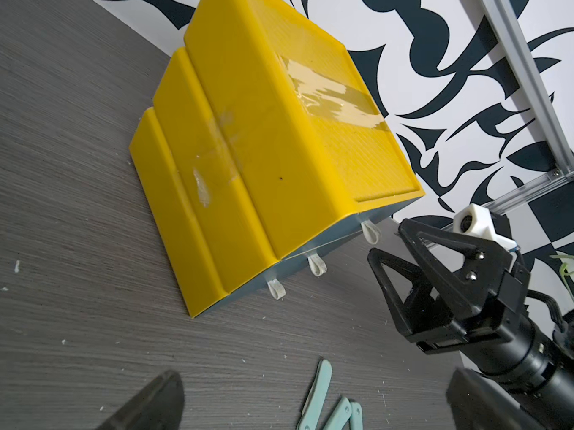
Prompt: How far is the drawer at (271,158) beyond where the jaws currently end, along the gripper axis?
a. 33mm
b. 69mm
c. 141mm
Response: c. 141mm

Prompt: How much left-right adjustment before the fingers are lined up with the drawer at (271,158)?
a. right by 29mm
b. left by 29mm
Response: b. left by 29mm

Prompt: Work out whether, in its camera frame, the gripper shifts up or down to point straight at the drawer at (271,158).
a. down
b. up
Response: b. up

